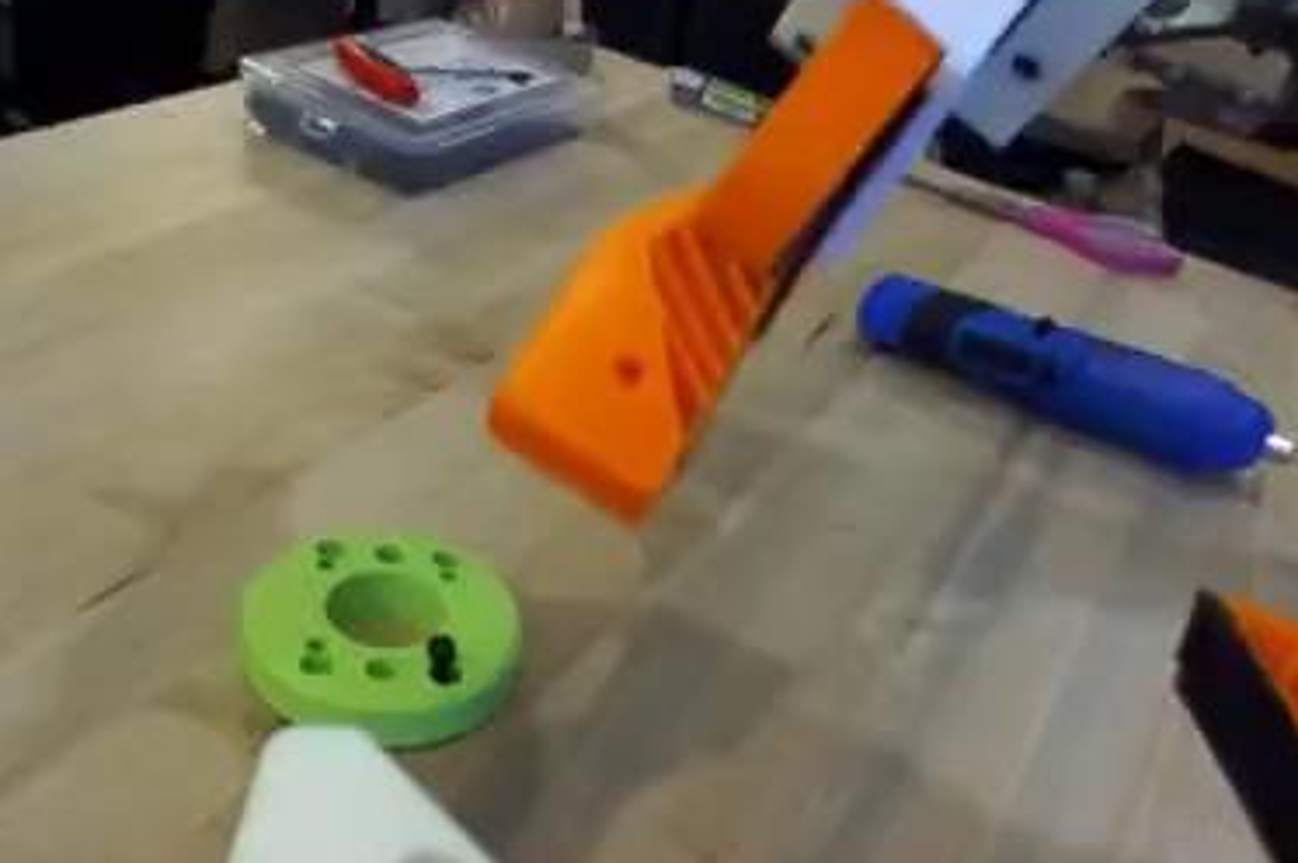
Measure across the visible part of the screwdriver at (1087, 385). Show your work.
True size: about 4.4 cm
Endpoints: (1073, 430), (1102, 341)
Size in the image = sqrt((1102 - 1073)^2 + (430 - 341)^2) = 94 px
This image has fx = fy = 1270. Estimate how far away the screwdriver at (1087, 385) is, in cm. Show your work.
Distance = focal length * true size / size in the image = 1270 * 4.4 / 94 = 59.4 cm
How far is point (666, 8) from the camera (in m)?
1.660
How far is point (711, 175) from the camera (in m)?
0.836
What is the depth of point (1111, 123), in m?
1.499
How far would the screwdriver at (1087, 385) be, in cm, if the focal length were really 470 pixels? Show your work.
Distance = focal length * true size / size in the image = 470 * 4.4 / 94 = 22.0 cm
